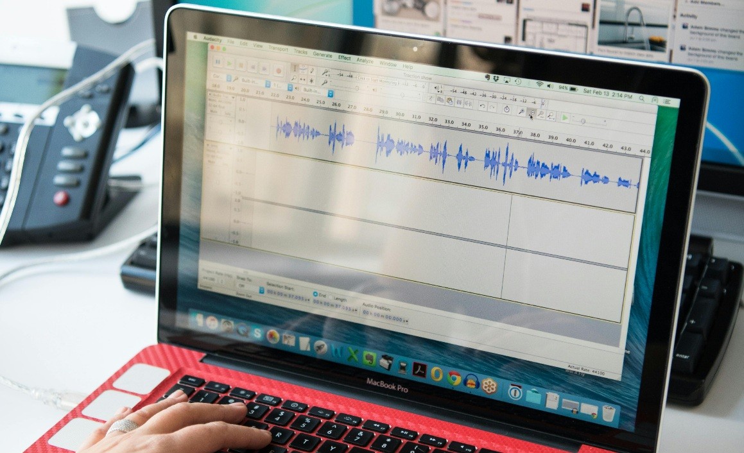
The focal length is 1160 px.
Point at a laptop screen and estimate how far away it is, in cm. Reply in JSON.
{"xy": [422, 222], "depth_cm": 67.6}
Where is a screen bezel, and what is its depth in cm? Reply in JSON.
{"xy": [444, 58], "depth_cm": 65.6}
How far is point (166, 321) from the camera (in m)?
0.744
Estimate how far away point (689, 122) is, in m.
0.619
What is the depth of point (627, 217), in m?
0.638
